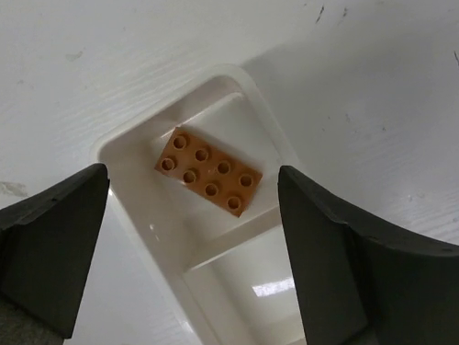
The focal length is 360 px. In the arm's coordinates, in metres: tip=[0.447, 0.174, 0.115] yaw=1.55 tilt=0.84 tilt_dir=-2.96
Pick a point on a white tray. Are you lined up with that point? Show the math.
White tray: at (220, 280)
Where the gripper would land if lowered vertically: (226, 151)
Gap right in the image ≈ -0.005 m
Gap up in the image ≈ -0.091 m
Image right, in the arm's axes = (cos(yaw), sin(yaw)) = (cos(1.55), sin(1.55)) = (0.021, 1.000)
Image up, in the arm's axes = (-sin(yaw), cos(yaw)) = (-1.000, 0.021)
Move = gap right × image right + gap up × image up = -0.005 × (0.021, 1.000) + (-0.091) × (-1.000, 0.021) = (0.091, -0.007) m
Goal = tip + move = (0.447, 0.174) + (0.091, -0.007) = (0.538, 0.167) m
Distance to move = √(0.091² + (-0.007)²) = 0.091 m
Lined up (within 0.02 m)? 0.091 ≥ 0.02, so no
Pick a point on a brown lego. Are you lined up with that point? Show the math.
Brown lego: at (190, 160)
Where the gripper would land if lowered vertically: (226, 151)
Gap right in the image ≈ -0.023 m
Gap up in the image ≈ -0.006 m
Image right, in the arm's axes = (cos(yaw), sin(yaw)) = (cos(1.55), sin(1.55)) = (0.021, 1.000)
Image up, in the arm's axes = (-sin(yaw), cos(yaw)) = (-1.000, 0.021)
Move = gap right × image right + gap up × image up = -0.023 × (0.021, 1.000) + (-0.006) × (-1.000, 0.021) = (0.006, -0.023) m
Goal = tip + move = (0.447, 0.174) + (0.006, -0.023) = (0.453, 0.151) m
Distance to move = √(0.006² + (-0.023)²) = 0.024 m
Lined up (within 0.02 m)? 0.024 ≥ 0.02, so no
